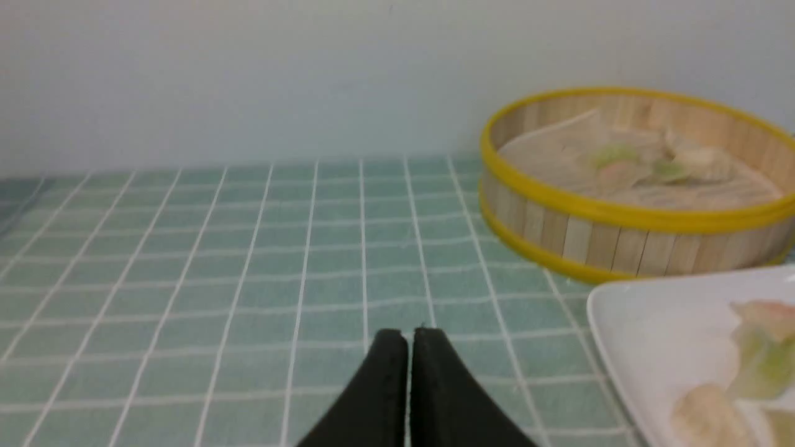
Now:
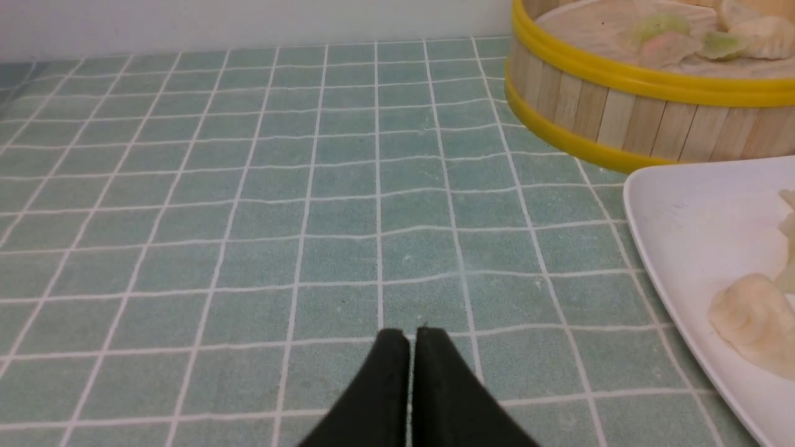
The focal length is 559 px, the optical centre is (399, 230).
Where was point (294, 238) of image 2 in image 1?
[286, 346]
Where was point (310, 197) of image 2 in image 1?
[302, 307]
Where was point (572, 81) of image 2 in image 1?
[536, 206]
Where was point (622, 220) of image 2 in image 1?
[588, 330]
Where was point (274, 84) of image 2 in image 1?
[269, 199]
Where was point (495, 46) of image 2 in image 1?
[470, 166]
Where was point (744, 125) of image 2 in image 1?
[689, 243]
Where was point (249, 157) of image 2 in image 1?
[245, 269]
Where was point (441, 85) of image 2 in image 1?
[421, 200]
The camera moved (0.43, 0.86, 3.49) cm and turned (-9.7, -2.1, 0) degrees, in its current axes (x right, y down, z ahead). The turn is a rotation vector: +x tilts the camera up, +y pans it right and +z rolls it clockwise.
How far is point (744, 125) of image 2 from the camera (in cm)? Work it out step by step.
Match in image 1: (689, 243)
Lens distortion: small
Corrected for the turn = (689, 243) rotated by (9.7, 2.1, 0) degrees = (719, 147)
Parallax in x = 719 - 744 = -25 px
Pixels from centre = 719 - 399 = 320 px
Depth = (focal length * move right - pixels from centre * move ahead) / parallax = (559 * 0.43 - 320 * 3.49) / (-25) = (240.37 - 1116.8) / (-25) = -876.43 / (-25) = 35.1 cm
